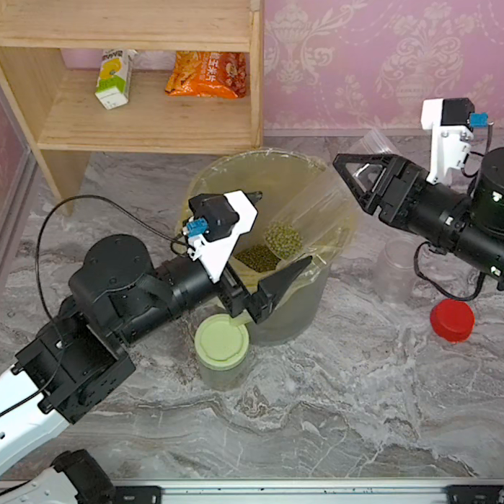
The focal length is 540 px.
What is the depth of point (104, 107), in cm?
96.7
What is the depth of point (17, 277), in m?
1.004
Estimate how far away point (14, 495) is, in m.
0.590
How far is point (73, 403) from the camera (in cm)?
47.2
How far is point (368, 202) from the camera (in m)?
0.538
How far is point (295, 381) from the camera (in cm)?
87.8
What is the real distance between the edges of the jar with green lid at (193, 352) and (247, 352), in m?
0.077
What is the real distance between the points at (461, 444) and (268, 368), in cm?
31.5
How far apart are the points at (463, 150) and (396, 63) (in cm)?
61.5
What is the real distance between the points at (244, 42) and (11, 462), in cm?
55.7
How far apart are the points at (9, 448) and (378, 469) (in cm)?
55.6
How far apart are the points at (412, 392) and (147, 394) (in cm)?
42.9
